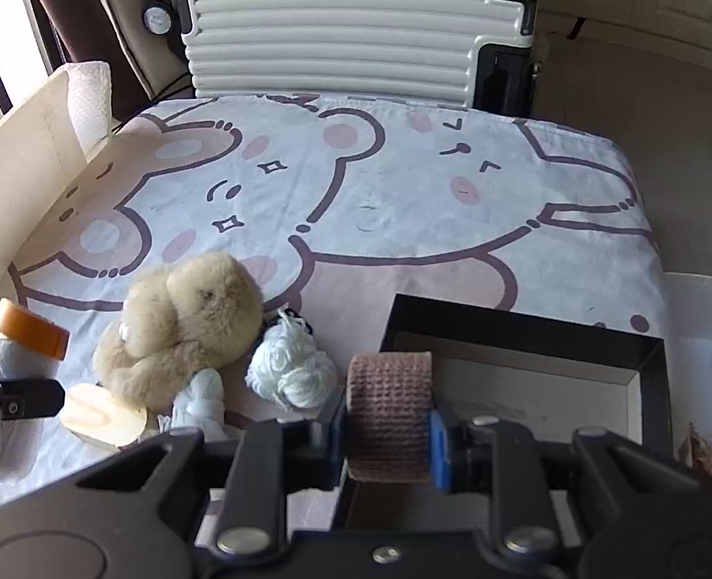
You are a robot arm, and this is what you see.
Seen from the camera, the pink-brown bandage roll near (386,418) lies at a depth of 12.5cm.
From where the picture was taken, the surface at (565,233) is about 46.2cm away.
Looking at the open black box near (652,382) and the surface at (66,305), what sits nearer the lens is the open black box near (652,382).
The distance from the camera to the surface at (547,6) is 116.1cm.
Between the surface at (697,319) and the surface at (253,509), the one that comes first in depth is the surface at (253,509).
